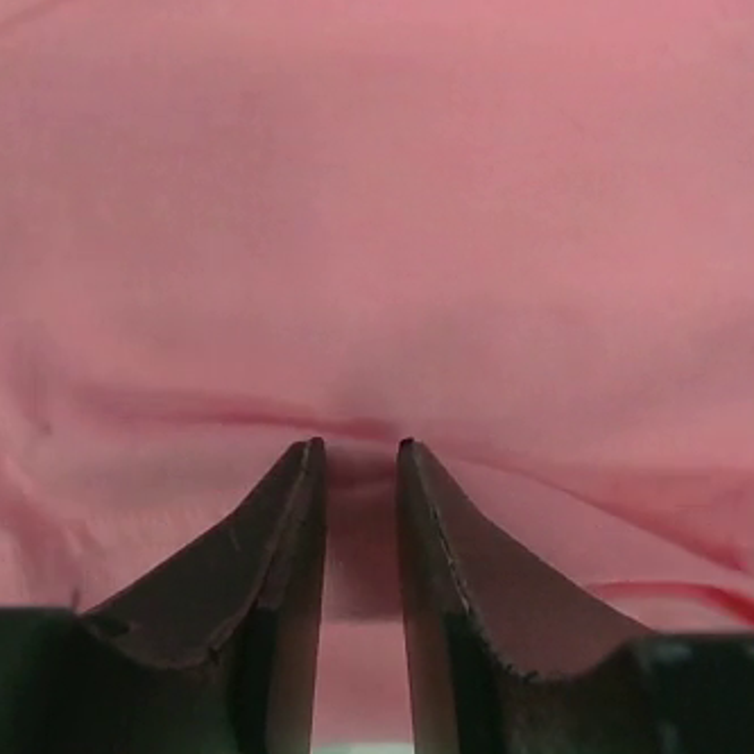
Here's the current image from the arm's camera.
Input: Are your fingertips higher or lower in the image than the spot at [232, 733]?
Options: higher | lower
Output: higher
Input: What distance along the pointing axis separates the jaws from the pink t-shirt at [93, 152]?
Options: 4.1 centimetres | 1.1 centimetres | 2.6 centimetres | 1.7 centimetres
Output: 4.1 centimetres
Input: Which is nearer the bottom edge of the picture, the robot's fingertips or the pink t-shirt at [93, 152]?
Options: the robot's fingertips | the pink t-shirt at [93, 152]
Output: the robot's fingertips
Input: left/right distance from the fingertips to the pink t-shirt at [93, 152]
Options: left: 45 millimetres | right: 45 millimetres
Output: left: 45 millimetres
